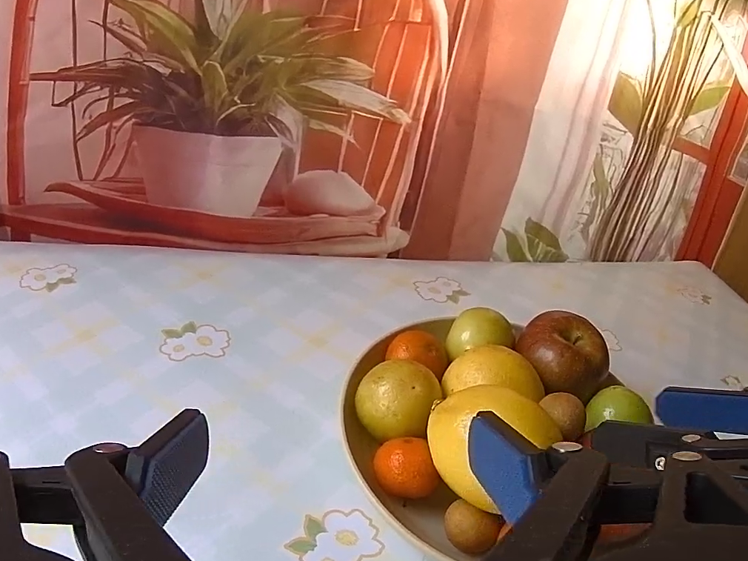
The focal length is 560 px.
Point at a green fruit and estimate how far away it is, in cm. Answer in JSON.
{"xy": [476, 327], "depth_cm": 32.5}
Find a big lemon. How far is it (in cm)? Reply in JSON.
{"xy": [488, 364], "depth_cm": 27.9}
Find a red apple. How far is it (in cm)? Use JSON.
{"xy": [562, 344], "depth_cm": 29.9}
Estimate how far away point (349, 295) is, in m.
0.420
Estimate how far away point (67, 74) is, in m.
0.432
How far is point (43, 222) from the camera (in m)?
0.516
